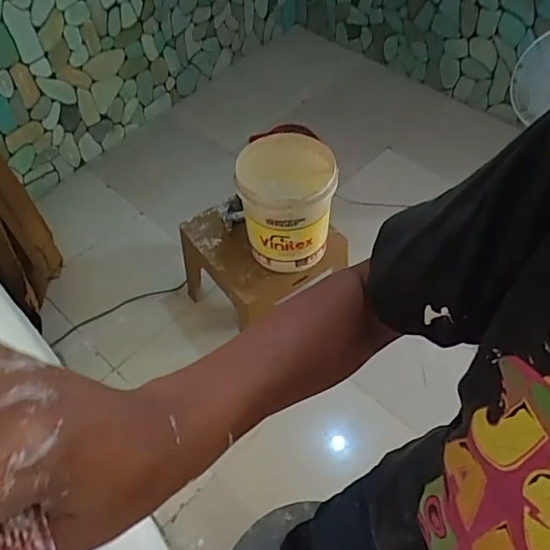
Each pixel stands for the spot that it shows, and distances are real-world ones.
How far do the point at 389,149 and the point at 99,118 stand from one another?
1.467 m

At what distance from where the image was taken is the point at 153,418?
0.851 feet

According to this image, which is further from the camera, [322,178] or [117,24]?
[117,24]

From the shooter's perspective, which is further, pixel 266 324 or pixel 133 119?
pixel 133 119

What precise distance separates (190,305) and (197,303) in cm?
2.9

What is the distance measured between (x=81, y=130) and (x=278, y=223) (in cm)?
133.2

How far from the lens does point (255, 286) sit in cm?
176.9

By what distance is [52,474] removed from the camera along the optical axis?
0.197m

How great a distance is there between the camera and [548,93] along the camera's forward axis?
6.994ft

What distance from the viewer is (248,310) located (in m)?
1.755

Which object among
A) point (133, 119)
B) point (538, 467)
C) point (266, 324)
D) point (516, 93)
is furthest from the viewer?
point (133, 119)

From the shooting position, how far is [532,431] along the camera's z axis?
0.279m

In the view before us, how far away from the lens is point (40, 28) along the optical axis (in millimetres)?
1868

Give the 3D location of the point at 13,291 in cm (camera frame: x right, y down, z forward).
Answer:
(-83.8, 5.3, 168.7)

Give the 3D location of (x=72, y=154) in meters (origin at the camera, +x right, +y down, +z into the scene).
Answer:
(-0.956, -0.569, 2.486)

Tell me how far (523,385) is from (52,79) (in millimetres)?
2379

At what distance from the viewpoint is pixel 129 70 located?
2.592 m

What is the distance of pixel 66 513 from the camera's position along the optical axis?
0.686 ft

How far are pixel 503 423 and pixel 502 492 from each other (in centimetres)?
4.8

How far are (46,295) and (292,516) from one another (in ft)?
4.925

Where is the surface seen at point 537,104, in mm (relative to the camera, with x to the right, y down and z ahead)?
(1073, -697, 2153)

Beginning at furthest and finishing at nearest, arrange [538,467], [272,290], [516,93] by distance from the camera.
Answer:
[516,93]
[272,290]
[538,467]

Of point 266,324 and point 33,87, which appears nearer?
point 266,324
